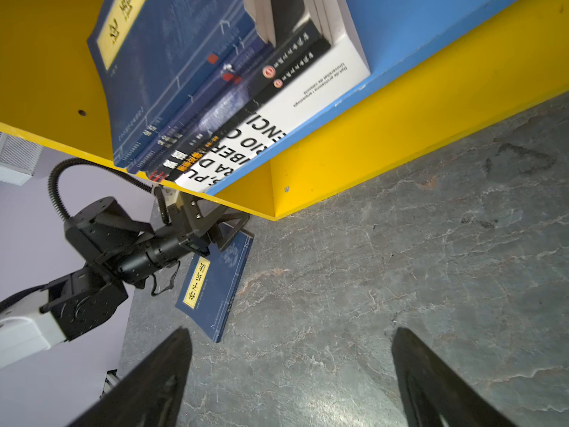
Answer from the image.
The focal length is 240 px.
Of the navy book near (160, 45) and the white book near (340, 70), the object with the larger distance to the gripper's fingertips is the navy book.
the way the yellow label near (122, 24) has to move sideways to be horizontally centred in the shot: right.
